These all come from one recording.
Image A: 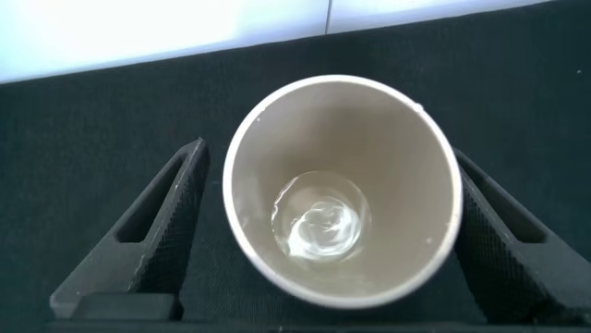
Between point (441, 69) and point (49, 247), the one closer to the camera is point (49, 247).
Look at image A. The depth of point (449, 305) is 17.3 cm.
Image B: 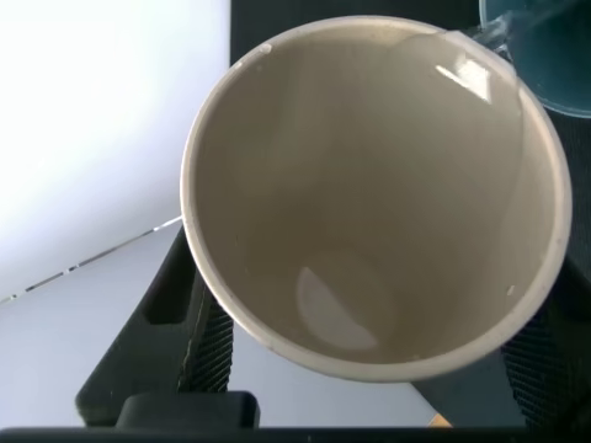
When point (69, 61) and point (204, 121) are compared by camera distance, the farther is point (69, 61).
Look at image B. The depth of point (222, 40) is 43.1 cm.
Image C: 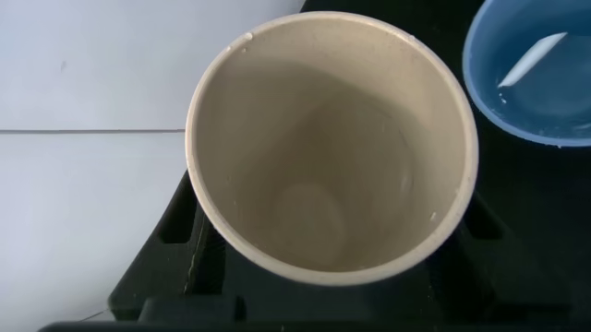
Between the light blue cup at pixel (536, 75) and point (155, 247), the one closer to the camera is point (155, 247).
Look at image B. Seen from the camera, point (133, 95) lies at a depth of 42.7 cm.
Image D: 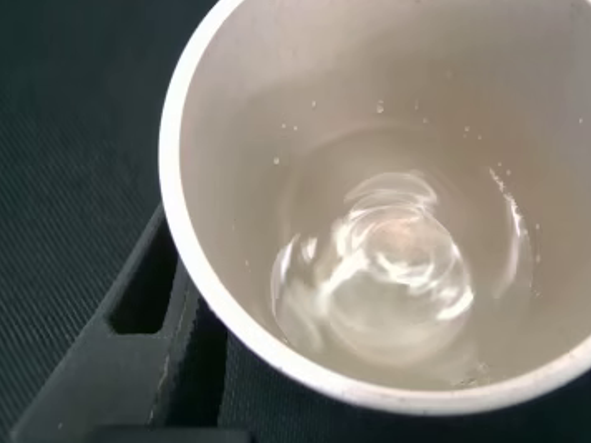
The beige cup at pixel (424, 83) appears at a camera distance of 11.4 cm.
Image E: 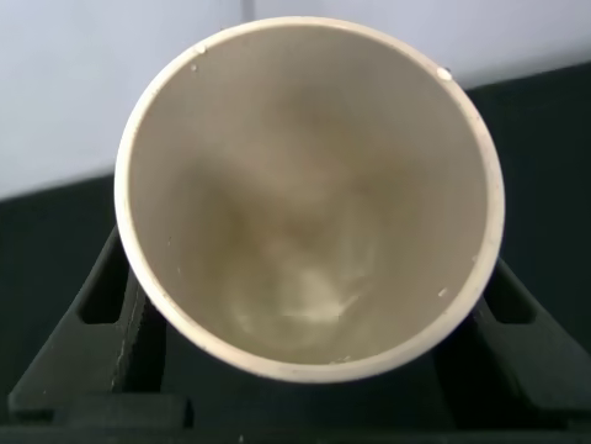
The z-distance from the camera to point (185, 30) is 26.3 cm.
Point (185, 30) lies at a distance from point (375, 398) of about 26.9 cm.
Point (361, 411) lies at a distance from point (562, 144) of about 24.6 cm.
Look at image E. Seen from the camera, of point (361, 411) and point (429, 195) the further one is point (361, 411).
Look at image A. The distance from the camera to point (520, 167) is 19.9 cm.
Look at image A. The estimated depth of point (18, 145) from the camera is 21.9 cm.
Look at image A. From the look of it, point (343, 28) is 26.5 cm from the camera.
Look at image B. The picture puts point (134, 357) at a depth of 7.4 cm.
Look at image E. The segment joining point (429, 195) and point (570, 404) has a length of 5.0 cm.
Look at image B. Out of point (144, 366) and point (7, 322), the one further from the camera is point (7, 322).
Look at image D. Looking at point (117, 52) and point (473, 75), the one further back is point (117, 52).
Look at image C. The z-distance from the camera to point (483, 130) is 20.7 cm.
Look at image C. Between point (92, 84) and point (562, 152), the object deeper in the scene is point (92, 84).
